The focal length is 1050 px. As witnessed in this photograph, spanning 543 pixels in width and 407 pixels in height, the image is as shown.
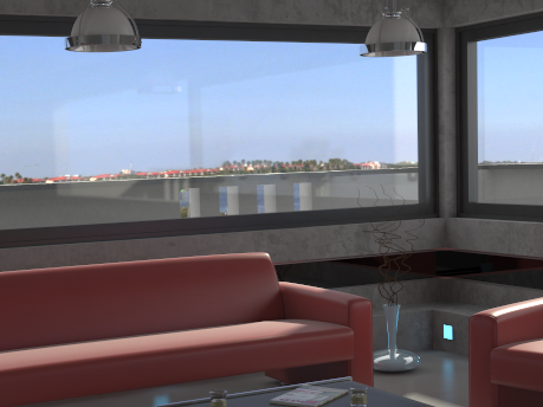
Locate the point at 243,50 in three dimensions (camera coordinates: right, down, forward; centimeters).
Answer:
(-21, -111, 769)

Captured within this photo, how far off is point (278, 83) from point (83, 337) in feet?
8.90

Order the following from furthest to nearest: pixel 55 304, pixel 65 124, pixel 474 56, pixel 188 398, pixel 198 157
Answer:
pixel 474 56 → pixel 198 157 → pixel 65 124 → pixel 188 398 → pixel 55 304

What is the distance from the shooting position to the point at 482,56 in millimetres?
8297

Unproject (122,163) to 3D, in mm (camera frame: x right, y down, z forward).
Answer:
(-1031, -273, 7246)

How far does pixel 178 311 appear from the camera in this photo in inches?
250

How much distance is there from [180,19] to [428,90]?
7.32 ft

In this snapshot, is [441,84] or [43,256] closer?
[43,256]

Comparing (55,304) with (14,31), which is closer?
(55,304)

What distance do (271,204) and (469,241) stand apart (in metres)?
1.61

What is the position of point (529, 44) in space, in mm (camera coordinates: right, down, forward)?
(1882, -1157, 7843)

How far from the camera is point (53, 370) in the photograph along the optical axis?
5.13 metres

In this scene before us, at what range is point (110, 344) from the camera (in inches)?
221

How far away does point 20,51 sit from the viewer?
688 cm

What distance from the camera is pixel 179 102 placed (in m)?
7.45

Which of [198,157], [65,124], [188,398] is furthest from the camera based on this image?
[198,157]

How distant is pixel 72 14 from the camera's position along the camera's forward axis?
6.89m

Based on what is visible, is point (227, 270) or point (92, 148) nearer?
point (227, 270)

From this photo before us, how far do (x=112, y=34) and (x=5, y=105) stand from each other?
1.92 metres

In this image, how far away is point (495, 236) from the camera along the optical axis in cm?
796

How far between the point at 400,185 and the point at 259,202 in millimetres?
1283

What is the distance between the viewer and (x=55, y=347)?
5.66 metres

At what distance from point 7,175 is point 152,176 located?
103 cm
